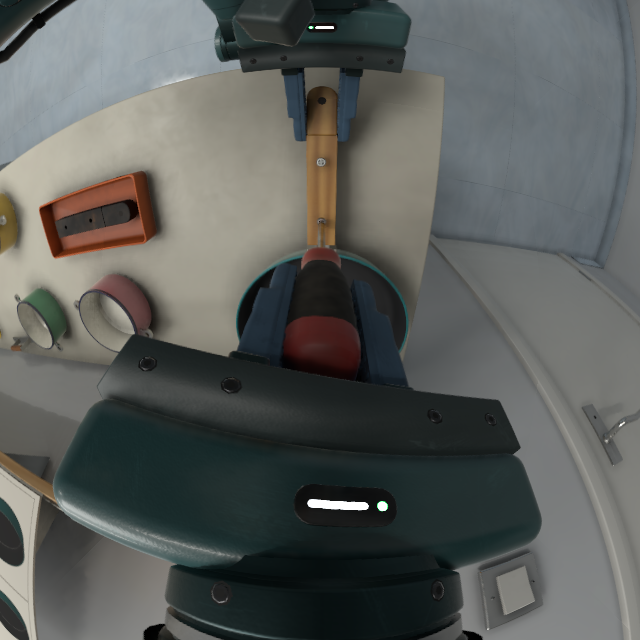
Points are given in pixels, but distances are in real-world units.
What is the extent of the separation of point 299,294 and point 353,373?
1.62 inches

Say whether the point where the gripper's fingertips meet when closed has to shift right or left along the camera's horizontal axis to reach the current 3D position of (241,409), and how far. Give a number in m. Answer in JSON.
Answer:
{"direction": "left", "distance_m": 0.017}

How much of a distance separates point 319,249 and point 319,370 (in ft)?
0.30

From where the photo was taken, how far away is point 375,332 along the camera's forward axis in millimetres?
111

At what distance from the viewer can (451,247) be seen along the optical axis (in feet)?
3.42

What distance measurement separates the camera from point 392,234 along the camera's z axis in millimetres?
319

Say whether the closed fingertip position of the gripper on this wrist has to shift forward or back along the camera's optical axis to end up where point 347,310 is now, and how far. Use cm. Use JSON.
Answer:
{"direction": "back", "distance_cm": 4.1}

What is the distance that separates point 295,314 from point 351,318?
0.85 inches

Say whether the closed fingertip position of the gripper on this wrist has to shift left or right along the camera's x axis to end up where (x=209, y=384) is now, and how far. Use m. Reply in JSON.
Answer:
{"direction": "left", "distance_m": 0.025}

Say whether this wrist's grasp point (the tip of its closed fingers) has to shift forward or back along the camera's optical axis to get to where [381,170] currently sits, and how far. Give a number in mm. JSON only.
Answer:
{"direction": "forward", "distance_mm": 122}

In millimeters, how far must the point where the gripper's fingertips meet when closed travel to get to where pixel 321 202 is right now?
141

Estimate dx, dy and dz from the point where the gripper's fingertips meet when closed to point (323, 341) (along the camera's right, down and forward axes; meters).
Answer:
(0.001, 0.025, -0.058)

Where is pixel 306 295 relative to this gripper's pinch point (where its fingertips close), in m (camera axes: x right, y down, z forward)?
(-0.006, 0.007, -0.037)

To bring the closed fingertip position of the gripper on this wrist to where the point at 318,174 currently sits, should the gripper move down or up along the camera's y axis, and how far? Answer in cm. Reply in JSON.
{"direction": "up", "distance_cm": 11.8}

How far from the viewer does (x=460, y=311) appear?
0.66 meters

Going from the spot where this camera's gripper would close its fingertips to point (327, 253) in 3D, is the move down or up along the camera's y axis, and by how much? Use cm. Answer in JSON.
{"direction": "up", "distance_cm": 2.2}

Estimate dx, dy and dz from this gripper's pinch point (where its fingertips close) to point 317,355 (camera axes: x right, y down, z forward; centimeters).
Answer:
(-0.1, 2.9, -5.8)

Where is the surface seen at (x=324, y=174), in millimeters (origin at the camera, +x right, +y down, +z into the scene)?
(4, -136, 239)

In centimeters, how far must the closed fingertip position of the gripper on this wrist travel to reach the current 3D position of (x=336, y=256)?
2.6

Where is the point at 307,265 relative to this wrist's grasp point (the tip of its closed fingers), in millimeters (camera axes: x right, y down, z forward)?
(-7, -11, -6)
